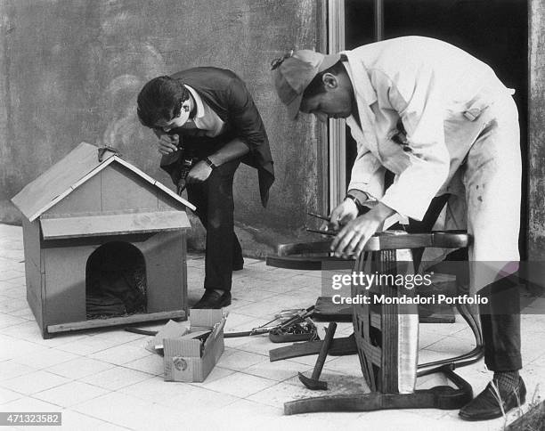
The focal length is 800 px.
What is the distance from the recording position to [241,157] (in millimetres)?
5262

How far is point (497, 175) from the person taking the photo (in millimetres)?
3205

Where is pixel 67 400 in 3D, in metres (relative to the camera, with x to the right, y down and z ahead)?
(-0.90, 0.81, 3.54)

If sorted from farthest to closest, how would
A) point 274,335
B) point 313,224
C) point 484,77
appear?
point 313,224, point 274,335, point 484,77

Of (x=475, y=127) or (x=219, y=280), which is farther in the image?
(x=219, y=280)

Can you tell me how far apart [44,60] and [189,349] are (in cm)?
555

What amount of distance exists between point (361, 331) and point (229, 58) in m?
3.82

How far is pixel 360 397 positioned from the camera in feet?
10.8

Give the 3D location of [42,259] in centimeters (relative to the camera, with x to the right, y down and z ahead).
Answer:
(-127, 24, 443)

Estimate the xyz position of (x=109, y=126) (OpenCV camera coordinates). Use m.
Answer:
(-1.58, -0.85, 7.75)

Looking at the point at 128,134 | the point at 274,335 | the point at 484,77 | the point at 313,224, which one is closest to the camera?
the point at 484,77

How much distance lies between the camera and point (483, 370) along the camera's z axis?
3.82m

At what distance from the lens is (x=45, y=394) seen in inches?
143

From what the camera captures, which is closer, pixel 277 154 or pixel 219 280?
pixel 219 280

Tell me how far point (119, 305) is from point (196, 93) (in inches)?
53.8

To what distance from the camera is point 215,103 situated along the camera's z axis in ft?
16.4

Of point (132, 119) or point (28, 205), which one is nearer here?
point (28, 205)

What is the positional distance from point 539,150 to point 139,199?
2.55 metres

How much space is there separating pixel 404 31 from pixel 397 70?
10.0 ft

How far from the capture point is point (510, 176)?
322cm

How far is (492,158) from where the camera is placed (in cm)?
322

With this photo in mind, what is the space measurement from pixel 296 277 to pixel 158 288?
61.3 inches

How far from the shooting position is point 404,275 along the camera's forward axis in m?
3.15
